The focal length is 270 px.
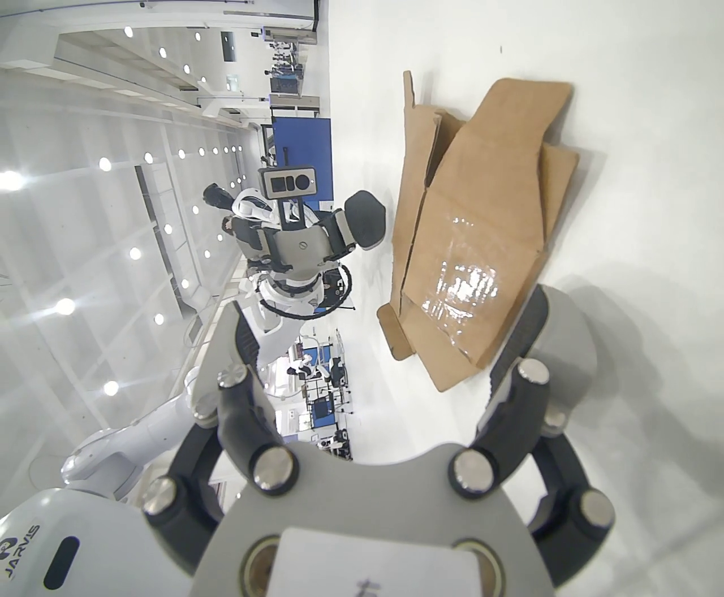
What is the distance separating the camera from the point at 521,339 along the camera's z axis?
8.6cm

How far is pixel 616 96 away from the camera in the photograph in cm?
8.1

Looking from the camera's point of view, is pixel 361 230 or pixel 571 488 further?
pixel 361 230

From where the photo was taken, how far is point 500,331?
0.430ft

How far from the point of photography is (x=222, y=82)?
18.682 ft

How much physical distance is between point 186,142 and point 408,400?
7858 millimetres

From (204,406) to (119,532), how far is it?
54.6 centimetres

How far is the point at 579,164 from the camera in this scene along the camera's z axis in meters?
0.096

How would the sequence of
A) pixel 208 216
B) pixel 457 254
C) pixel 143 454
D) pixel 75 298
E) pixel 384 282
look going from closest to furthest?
pixel 457 254 → pixel 384 282 → pixel 143 454 → pixel 75 298 → pixel 208 216

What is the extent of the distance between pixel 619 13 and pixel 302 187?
0.305 m

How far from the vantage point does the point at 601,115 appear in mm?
86

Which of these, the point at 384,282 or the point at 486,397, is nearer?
the point at 486,397

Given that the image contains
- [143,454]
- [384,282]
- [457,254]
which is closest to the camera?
[457,254]

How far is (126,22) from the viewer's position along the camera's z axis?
343.5 centimetres

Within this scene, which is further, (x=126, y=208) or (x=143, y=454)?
(x=126, y=208)

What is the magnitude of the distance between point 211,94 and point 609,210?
796.4 centimetres

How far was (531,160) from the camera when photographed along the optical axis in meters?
0.106

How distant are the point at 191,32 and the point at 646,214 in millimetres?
8334

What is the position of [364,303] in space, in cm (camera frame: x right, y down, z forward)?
(-0.6, 2.5, 45.0)

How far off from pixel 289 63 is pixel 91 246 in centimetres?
520.7

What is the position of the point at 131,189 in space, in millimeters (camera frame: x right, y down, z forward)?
(-4615, -1909, 4945)

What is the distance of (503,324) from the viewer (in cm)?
12.9

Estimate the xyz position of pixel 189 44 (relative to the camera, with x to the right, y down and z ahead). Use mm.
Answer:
(-3818, -5142, 5259)
